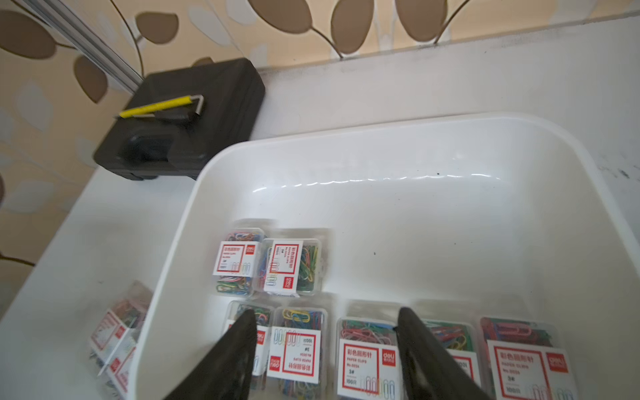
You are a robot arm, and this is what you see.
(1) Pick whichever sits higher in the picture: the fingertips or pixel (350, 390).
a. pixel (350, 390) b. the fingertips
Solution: b
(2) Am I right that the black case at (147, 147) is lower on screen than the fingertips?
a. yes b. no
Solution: b
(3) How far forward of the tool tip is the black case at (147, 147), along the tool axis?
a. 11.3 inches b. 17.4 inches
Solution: a
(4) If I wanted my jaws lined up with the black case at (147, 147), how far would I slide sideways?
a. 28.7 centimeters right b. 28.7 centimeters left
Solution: b
